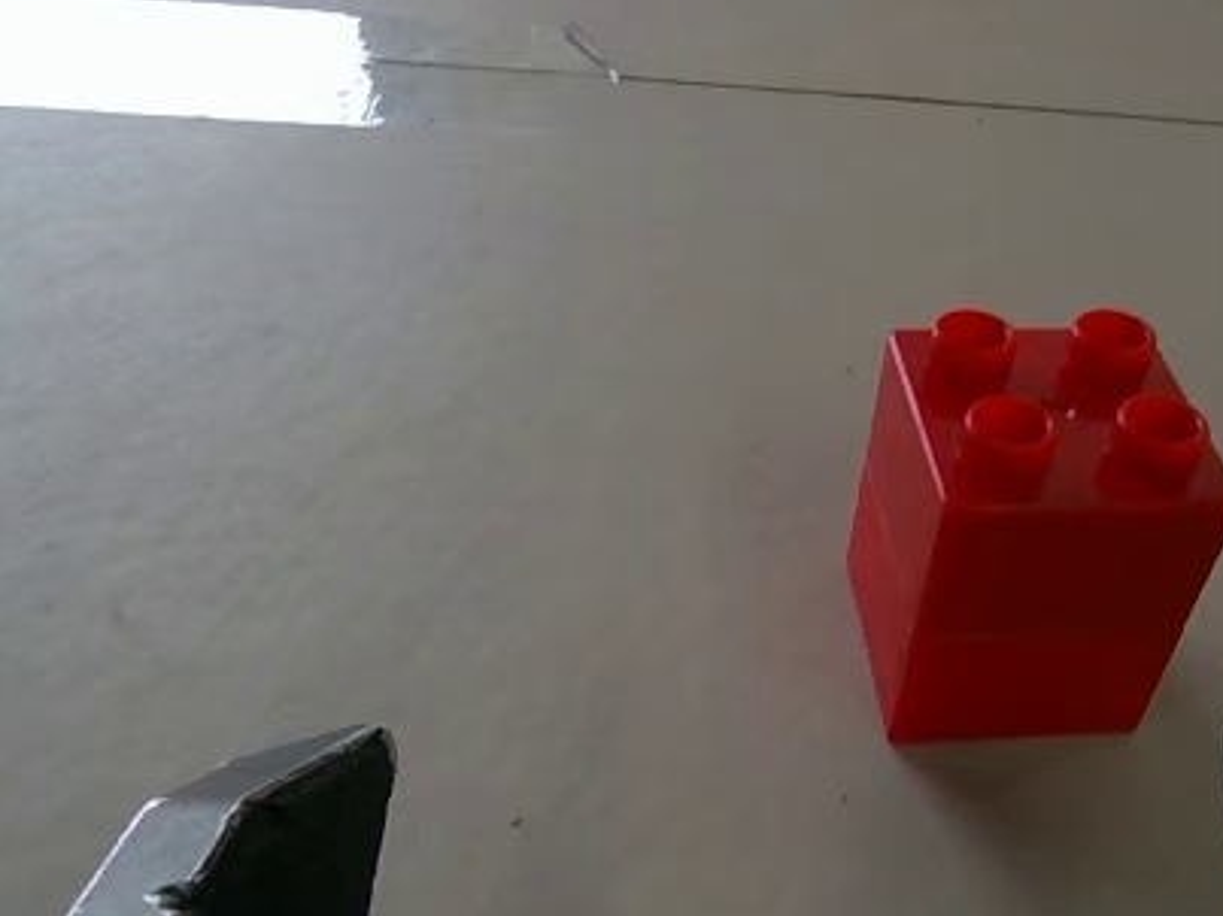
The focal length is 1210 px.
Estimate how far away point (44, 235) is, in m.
0.193
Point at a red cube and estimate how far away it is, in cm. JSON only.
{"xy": [1045, 514], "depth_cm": 12.1}
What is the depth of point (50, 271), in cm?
18.7
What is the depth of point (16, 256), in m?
0.189
